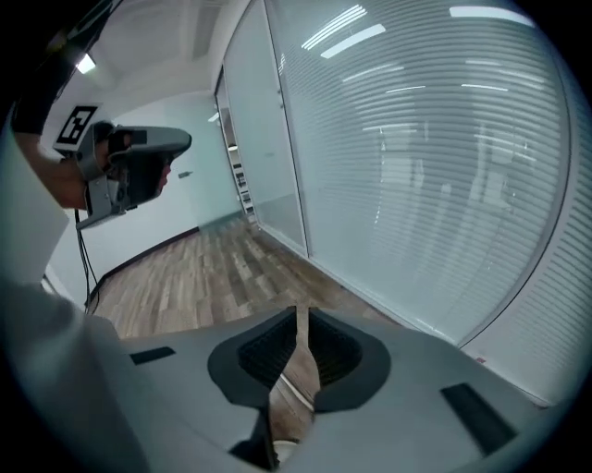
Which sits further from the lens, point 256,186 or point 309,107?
point 256,186
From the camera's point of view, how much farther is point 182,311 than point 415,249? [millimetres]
321 millimetres
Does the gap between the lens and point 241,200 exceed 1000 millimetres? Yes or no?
yes
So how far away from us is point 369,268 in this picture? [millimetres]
591 millimetres
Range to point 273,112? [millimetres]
651 millimetres
